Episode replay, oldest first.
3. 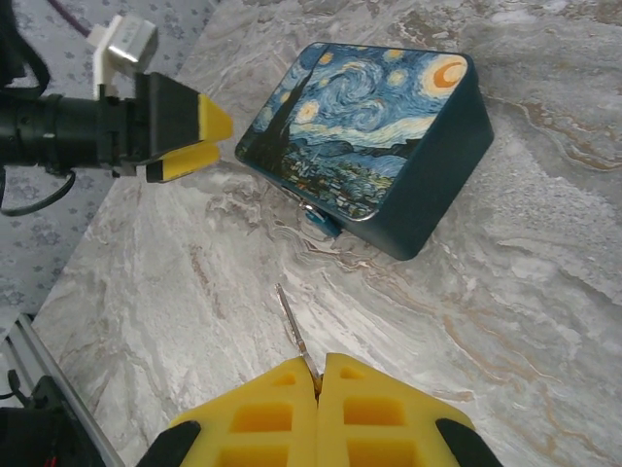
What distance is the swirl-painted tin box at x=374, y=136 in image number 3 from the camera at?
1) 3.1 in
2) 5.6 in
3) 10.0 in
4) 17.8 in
3
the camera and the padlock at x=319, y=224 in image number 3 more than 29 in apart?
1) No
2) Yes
1
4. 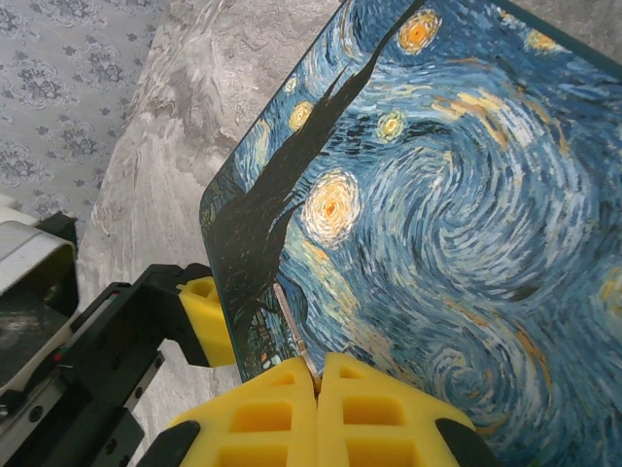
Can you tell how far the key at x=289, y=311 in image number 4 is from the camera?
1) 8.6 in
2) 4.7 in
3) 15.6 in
2
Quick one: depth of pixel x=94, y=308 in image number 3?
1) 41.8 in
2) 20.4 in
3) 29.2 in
2
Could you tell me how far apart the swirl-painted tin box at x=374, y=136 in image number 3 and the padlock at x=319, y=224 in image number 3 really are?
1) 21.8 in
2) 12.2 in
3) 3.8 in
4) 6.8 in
3
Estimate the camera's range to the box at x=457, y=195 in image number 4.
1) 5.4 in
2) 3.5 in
2
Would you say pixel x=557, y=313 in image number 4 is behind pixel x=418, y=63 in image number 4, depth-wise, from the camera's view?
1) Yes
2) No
2
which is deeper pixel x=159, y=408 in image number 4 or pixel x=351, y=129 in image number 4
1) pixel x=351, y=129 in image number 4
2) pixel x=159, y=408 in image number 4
2
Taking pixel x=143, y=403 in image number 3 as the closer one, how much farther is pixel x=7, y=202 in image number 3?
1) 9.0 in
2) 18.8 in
1
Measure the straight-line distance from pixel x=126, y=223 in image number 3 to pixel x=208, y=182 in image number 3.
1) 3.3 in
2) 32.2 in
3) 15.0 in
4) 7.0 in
4
